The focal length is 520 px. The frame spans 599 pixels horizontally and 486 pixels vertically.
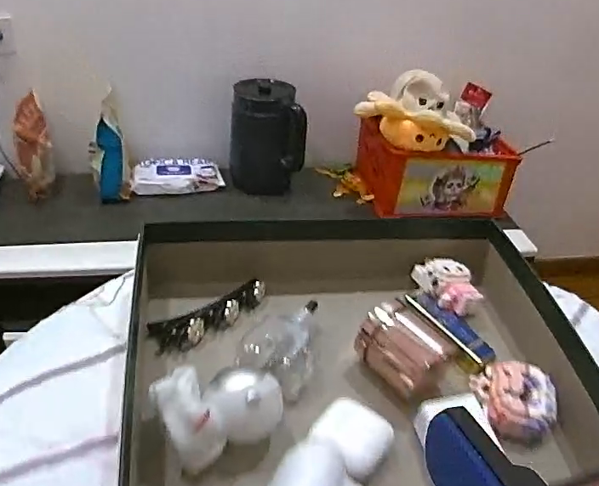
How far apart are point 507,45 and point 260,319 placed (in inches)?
44.89

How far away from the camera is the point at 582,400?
29.1 cm

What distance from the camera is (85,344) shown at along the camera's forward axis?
328 mm

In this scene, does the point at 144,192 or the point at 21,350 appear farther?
the point at 144,192

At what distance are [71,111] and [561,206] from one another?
144.0 centimetres

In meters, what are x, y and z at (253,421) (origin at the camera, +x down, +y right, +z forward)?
(0.092, -0.021, 0.257)

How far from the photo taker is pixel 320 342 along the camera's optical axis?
0.35 m

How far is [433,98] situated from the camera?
984mm

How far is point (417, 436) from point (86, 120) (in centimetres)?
102.0

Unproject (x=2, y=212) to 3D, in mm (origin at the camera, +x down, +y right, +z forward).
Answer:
(-68, -612, 966)

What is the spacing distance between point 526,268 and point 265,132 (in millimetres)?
747

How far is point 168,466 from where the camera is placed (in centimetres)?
26.2

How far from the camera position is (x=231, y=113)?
1.15 metres

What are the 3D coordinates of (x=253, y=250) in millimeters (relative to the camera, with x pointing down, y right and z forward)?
(5, -33, 381)

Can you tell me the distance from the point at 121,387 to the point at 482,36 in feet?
3.90

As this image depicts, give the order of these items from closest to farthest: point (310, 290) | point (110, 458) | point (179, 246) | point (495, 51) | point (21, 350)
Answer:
point (110, 458), point (21, 350), point (179, 246), point (310, 290), point (495, 51)

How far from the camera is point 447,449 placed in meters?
0.10

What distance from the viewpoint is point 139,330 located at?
0.29 m

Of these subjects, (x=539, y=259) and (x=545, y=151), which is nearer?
(x=545, y=151)

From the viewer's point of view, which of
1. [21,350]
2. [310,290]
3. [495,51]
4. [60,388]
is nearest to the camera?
[60,388]

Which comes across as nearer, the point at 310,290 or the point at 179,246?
the point at 179,246

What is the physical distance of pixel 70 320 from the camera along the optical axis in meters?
0.34

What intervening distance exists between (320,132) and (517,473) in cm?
117.7
